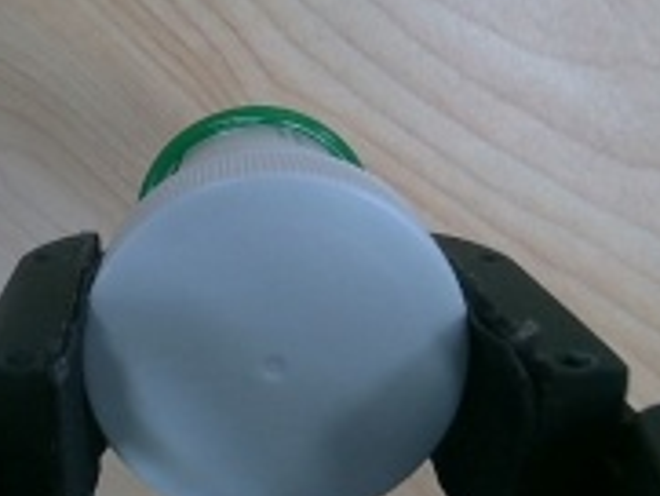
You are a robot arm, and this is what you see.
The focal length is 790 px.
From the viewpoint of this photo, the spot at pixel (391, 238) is 0.074 m away.
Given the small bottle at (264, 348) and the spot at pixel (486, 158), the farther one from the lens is the spot at pixel (486, 158).
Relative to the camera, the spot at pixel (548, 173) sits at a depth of 0.218 m.
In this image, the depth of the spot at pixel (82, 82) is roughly 0.198 m.
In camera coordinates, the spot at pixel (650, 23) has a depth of 0.211 m.
